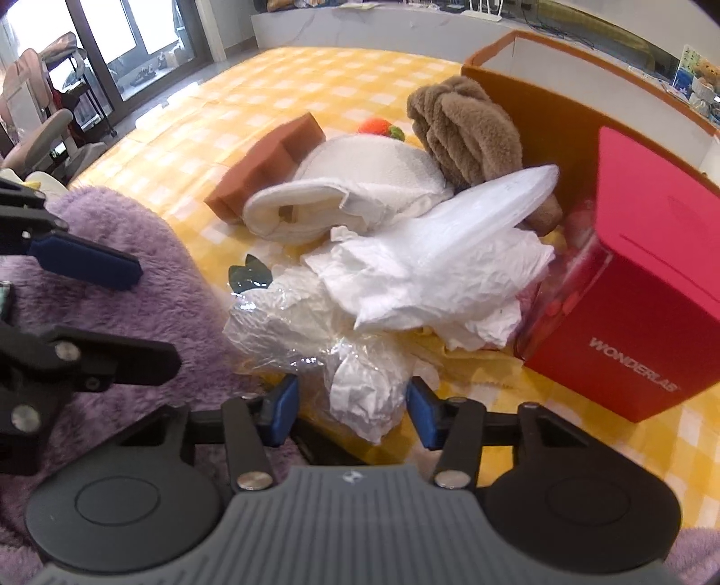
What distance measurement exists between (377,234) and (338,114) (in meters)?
0.295

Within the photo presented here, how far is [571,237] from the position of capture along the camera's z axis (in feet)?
0.623

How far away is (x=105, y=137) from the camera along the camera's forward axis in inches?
59.01

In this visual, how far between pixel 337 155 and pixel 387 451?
0.221 meters

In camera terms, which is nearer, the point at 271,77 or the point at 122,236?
the point at 122,236

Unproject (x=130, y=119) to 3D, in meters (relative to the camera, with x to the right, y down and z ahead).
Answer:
(-1.551, -1.269, 1.677)

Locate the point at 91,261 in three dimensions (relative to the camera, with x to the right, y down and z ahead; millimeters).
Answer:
(-116, -18, 114)

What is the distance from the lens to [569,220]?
200 mm

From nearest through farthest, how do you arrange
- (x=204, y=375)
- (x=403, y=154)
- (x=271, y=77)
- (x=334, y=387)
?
(x=334, y=387), (x=204, y=375), (x=403, y=154), (x=271, y=77)

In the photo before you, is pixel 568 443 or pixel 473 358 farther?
pixel 473 358

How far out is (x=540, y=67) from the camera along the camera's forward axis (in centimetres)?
29.1

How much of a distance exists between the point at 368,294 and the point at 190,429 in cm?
9.0

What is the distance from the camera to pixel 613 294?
0.112 meters

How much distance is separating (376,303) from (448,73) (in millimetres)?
487

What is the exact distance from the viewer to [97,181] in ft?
1.298

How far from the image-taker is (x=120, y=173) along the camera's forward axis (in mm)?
389

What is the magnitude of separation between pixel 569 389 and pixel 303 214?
20.3 cm

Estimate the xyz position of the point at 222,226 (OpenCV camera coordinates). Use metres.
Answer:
(-0.122, -0.070, 0.287)

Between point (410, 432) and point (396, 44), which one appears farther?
point (396, 44)

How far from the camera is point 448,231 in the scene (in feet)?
0.473

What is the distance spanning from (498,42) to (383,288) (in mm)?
305

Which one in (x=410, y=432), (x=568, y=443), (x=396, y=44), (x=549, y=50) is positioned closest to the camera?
(x=568, y=443)

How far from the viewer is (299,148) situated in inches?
10.58
